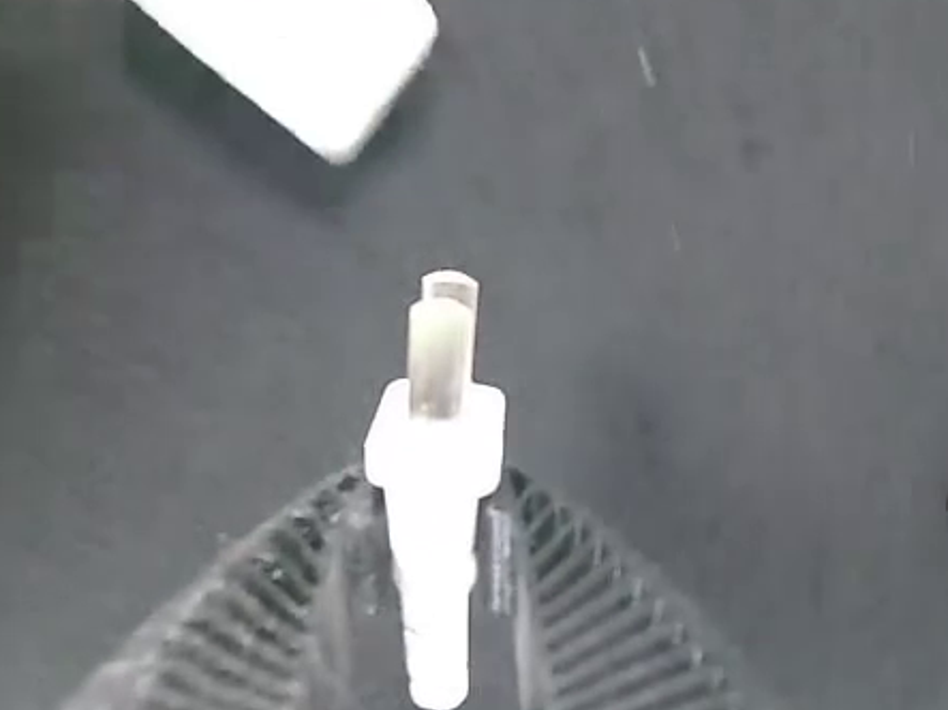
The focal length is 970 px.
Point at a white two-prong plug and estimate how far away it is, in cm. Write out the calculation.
Position in the image: (437, 437)
Edges: (368, 480), (482, 497)
Apparent span = √((482 − 368)² + (497 − 480)²) = 115 px
True span ≈ 1.4 cm
Depth = focal length × true span ÷ apparent span = 970 × 1.4 ÷ 115 = 11.8 cm
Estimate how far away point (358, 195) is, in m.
0.17
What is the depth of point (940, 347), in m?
0.20
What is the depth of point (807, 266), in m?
0.19
